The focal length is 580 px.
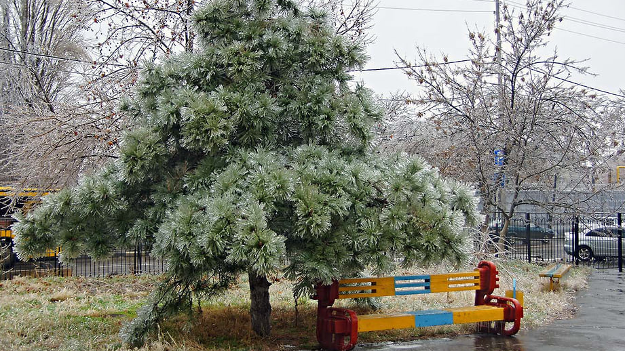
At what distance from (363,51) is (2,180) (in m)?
21.9

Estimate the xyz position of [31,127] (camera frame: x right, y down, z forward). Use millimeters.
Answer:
(-5580, -951, 11414)

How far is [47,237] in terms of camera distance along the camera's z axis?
20.9 feet

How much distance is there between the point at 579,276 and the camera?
14.0 m

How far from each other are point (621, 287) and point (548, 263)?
3.24 m

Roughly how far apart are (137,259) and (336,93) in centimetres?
1048

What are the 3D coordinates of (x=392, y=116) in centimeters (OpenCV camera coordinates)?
(194, -142, 1394)

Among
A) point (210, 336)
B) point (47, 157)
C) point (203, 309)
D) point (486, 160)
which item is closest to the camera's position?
point (210, 336)

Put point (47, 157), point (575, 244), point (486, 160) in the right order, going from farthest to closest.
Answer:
1. point (575, 244)
2. point (486, 160)
3. point (47, 157)

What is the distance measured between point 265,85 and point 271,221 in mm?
1899

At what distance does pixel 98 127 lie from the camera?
424 inches

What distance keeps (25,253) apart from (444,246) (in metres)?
4.52

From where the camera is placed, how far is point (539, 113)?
11919 millimetres

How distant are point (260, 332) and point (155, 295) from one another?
1415 millimetres

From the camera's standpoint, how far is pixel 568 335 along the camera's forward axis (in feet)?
25.4

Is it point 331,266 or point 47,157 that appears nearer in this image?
point 331,266

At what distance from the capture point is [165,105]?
6.04 metres

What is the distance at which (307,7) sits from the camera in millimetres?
6990

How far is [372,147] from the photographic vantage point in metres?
6.65

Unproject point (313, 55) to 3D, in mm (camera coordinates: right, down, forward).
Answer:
(8, -1331, 6384)

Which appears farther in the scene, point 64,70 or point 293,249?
point 64,70

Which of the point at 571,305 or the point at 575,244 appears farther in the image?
the point at 575,244

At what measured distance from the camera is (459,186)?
676 centimetres
